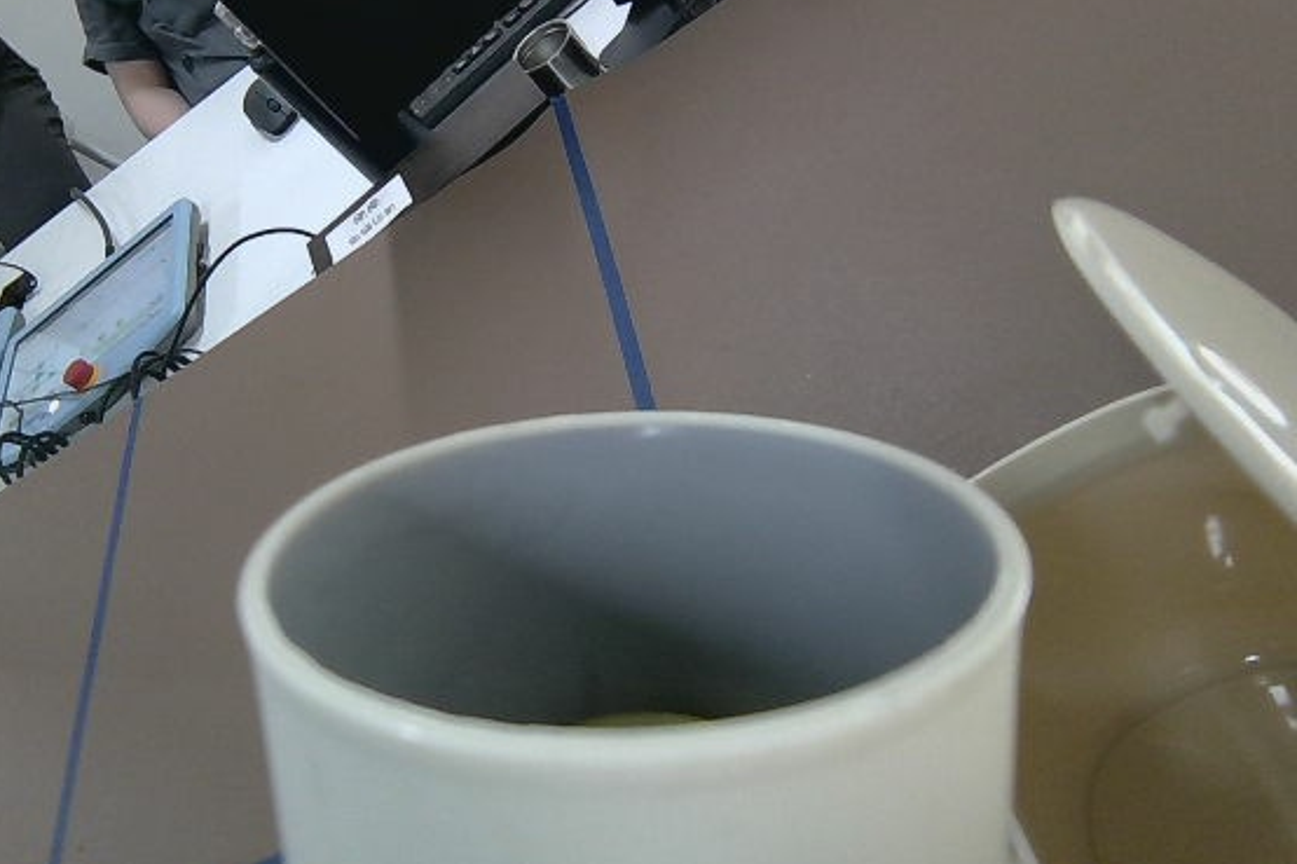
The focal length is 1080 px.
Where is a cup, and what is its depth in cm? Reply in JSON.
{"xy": [790, 600], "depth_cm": 14.2}
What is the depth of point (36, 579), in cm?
76.4
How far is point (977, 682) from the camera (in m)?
0.10
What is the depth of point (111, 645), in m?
0.67
